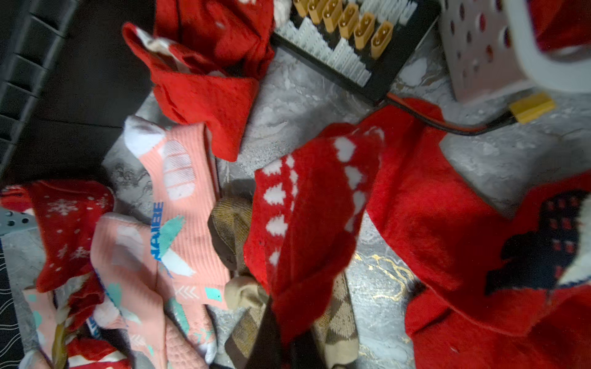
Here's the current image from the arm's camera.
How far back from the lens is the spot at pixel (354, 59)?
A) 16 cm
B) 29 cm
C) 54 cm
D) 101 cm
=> A
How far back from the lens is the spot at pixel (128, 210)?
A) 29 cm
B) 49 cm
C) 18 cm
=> A
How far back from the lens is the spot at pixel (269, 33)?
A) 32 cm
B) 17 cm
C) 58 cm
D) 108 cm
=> B
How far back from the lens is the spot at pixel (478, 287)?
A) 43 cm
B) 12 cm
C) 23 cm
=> B
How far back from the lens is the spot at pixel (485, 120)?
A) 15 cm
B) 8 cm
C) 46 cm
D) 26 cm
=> A
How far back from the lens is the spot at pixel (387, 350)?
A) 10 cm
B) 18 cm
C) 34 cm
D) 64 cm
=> B
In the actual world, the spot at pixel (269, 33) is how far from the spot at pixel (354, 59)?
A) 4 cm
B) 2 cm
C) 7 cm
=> C
